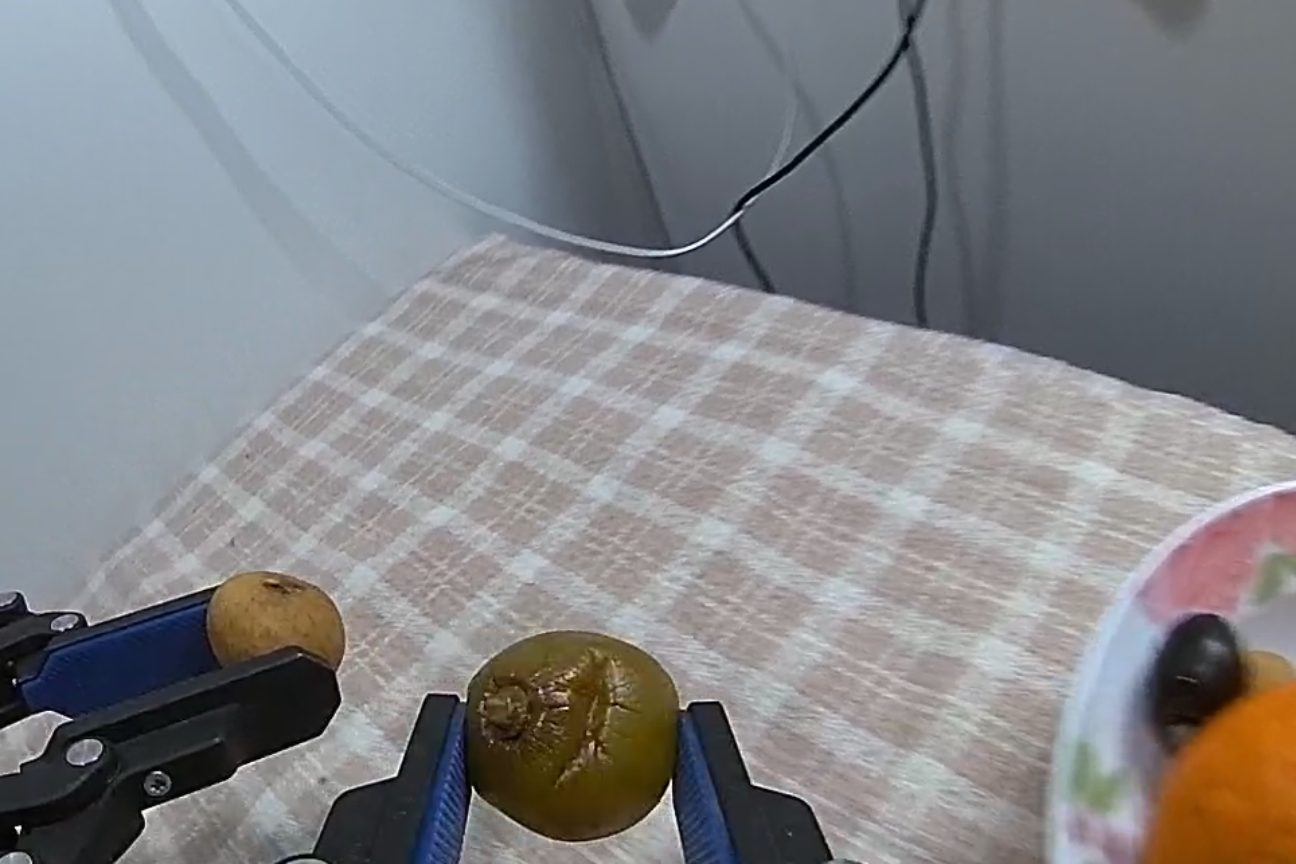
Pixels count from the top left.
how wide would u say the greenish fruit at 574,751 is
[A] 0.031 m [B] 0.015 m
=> [A]
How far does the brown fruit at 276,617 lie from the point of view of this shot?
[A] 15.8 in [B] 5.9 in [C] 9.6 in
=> [B]
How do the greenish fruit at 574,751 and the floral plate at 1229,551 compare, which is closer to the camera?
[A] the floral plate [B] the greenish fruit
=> [B]
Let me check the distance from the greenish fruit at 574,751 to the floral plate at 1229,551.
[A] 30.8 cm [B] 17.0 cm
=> [B]
